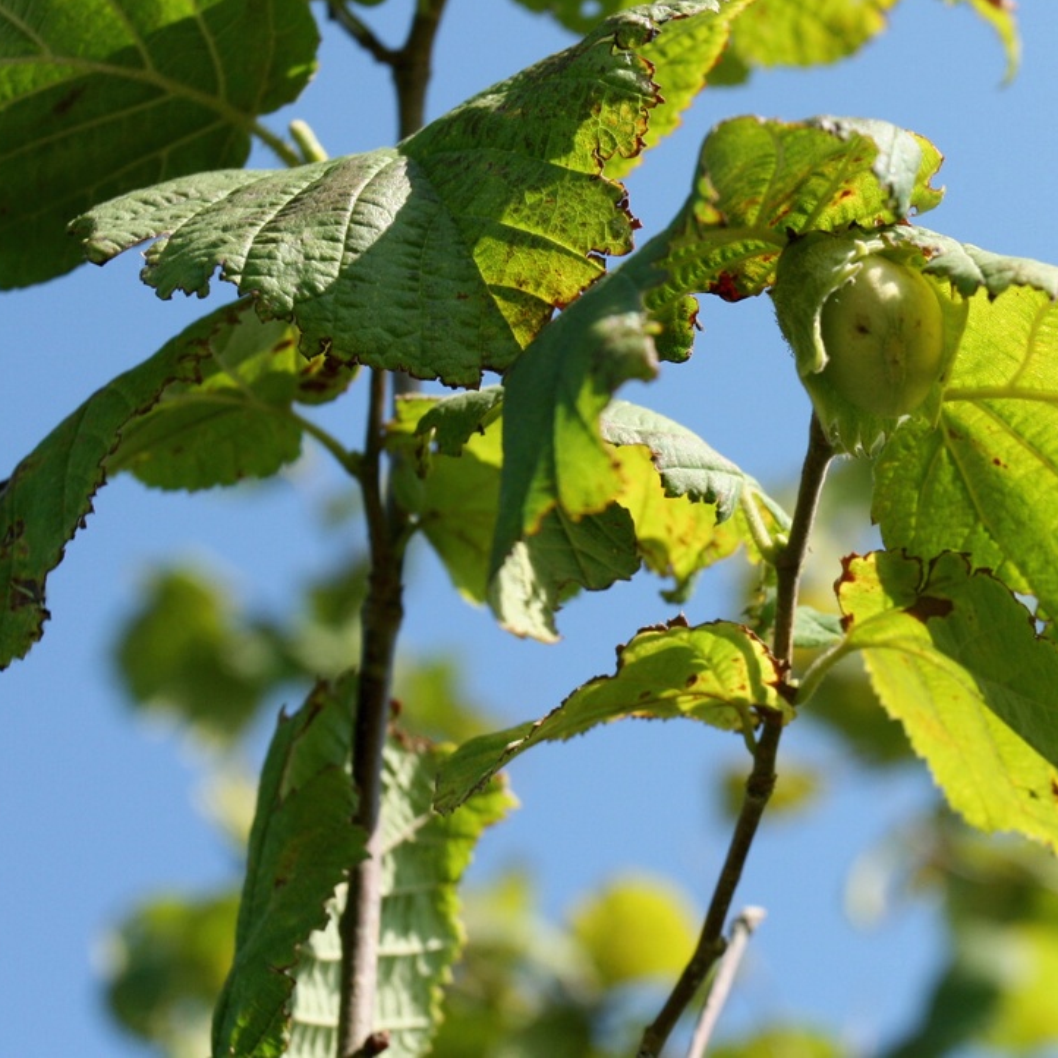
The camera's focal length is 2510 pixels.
Need depth of the green leaf at [443, 204] from the camera. Round it. Say it as you would aloud.

Thirty-one centimetres

More than 10 centimetres between the camera and pixel [462, 191]? Yes or no?

Yes

Work out how far the green hazelnut at [882, 339] is from the green leaf at [443, 204]. Round it. Say it as you would aloud.

Six centimetres

What's the range from the camera to pixel [268, 260]? Round it. Say it as you would aloud.

Thirty centimetres

